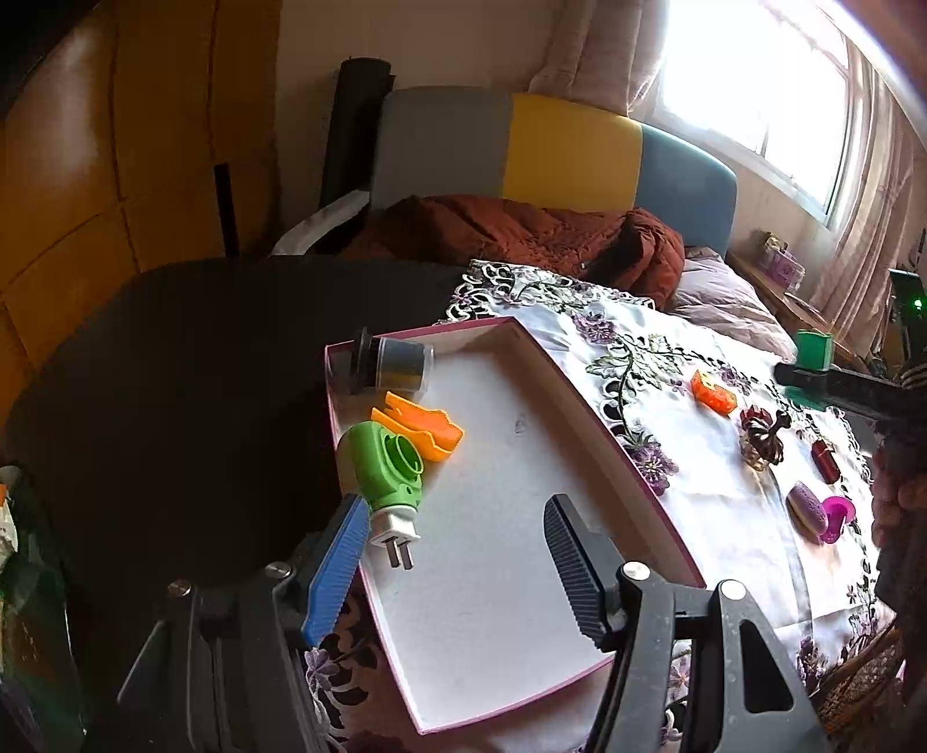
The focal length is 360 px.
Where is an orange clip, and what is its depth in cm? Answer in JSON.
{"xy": [433, 432], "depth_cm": 24.5}
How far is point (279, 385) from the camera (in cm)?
30.1
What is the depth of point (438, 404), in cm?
29.6
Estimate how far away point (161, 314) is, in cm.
38.1
